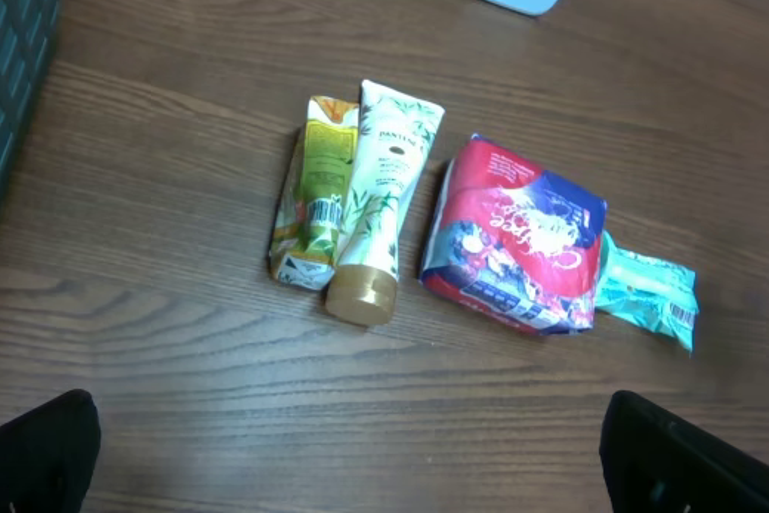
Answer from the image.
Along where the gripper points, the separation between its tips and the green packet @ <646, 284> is 28.5cm.
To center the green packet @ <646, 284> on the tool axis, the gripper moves 26.3cm to the right and 13.7cm down.
